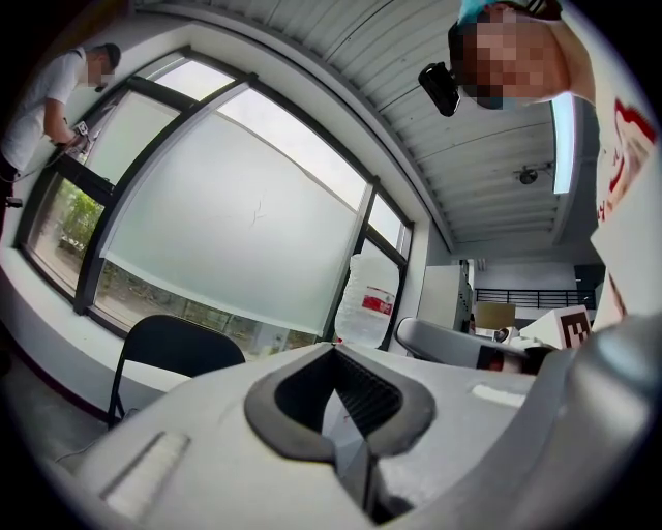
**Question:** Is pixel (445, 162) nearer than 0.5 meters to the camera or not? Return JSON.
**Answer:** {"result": false}

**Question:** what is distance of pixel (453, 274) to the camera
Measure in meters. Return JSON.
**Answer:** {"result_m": 1.36}

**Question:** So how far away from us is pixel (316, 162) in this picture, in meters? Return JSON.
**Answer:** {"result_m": 1.22}

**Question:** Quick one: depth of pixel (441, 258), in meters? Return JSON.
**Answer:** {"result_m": 2.13}

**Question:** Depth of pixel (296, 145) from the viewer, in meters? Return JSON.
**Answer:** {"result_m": 1.11}

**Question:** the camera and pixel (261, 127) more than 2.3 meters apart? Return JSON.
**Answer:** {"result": false}

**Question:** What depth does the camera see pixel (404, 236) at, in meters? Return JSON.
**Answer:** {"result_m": 2.02}

